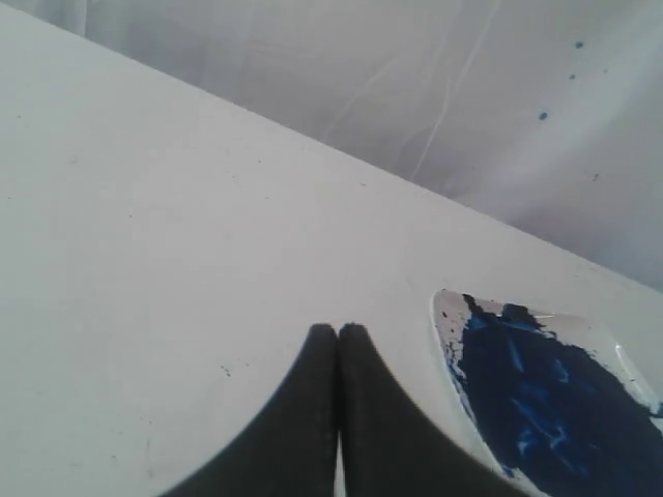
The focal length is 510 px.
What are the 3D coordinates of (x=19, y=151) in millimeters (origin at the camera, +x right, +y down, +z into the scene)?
(-263, -63, 437)

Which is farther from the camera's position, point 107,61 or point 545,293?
point 107,61

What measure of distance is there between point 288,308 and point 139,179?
7.45 inches

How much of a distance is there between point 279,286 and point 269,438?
1.152 feet

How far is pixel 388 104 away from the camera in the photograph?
29.98 inches

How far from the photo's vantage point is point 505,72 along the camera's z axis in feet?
2.33

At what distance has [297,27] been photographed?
2.381ft

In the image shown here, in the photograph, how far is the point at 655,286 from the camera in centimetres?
80.9

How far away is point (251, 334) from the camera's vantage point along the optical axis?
1.194 ft

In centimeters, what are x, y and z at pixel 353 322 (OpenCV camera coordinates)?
(2.0, 8.2, 42.8)

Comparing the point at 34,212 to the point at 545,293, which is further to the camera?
the point at 545,293

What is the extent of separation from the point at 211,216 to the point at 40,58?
12.48 inches

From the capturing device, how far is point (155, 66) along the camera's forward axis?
2.632 ft

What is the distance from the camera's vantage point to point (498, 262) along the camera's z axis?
0.62 metres

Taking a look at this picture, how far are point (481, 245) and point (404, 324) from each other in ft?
0.78

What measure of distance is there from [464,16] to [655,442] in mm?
530

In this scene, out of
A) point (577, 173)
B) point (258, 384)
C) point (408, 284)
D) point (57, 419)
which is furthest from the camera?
point (577, 173)

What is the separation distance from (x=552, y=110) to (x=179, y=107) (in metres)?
0.51

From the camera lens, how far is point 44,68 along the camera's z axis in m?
0.57

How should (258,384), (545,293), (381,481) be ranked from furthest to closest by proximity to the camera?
(545,293), (258,384), (381,481)

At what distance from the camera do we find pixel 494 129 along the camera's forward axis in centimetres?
75.3

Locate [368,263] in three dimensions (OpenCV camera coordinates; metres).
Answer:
(0.038, 0.038, 0.503)

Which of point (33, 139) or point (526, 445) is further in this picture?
point (33, 139)
